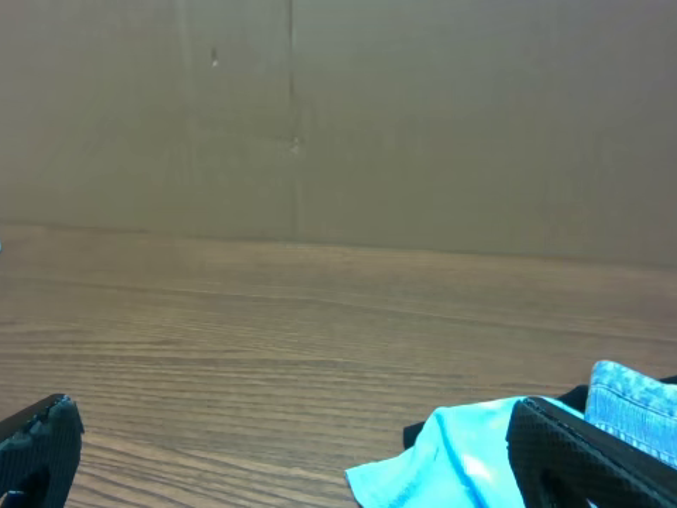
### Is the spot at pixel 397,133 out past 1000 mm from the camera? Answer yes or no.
no

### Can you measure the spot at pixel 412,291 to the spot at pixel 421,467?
It's about 261 mm.

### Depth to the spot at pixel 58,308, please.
Depth: 479 mm.

